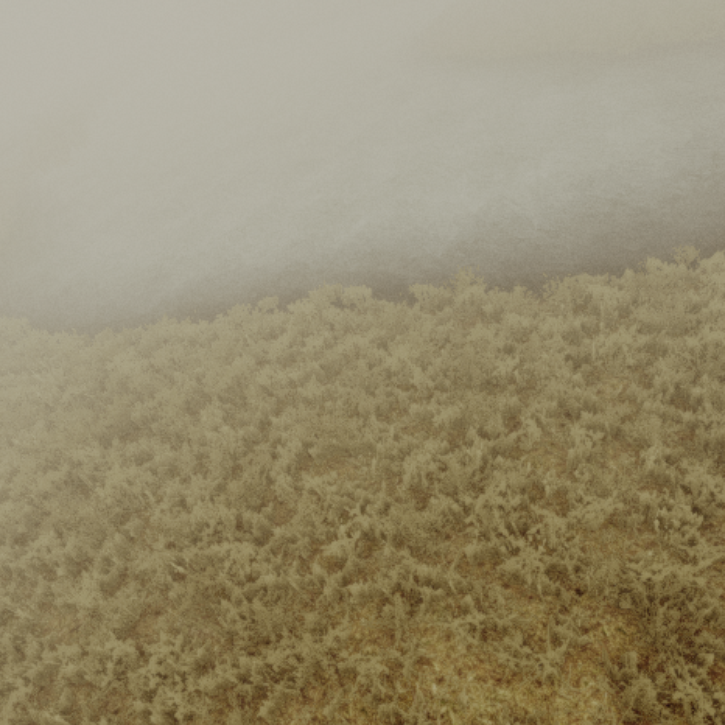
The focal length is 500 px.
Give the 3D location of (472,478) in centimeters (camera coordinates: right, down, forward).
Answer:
(136, 148, 619)

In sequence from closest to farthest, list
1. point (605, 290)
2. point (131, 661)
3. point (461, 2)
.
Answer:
point (131, 661), point (605, 290), point (461, 2)

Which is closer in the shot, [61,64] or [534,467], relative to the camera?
[534,467]

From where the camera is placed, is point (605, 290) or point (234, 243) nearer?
point (605, 290)

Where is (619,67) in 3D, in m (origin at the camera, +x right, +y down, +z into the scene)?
(8.61, -9.77, 18.41)

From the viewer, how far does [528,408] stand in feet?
21.6

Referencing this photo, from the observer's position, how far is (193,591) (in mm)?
5160

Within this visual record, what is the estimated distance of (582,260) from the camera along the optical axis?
960 cm

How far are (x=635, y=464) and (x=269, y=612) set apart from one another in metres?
4.43

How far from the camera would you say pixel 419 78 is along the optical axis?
24.5 m

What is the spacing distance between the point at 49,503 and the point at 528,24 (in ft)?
92.4

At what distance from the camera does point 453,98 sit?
20.6m

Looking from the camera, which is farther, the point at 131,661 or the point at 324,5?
the point at 324,5

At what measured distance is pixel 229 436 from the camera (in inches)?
281

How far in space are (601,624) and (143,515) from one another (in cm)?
583

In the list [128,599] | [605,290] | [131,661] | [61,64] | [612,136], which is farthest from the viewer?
[61,64]

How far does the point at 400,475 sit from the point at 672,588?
3.06 metres

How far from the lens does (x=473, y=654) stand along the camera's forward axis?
15.0 ft

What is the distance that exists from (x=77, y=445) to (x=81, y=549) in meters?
1.81

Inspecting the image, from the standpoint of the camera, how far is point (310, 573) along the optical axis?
5569mm

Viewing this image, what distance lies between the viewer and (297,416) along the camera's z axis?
738cm

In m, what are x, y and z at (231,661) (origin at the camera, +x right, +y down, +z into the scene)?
(-1.35, 3.08, 4.74)
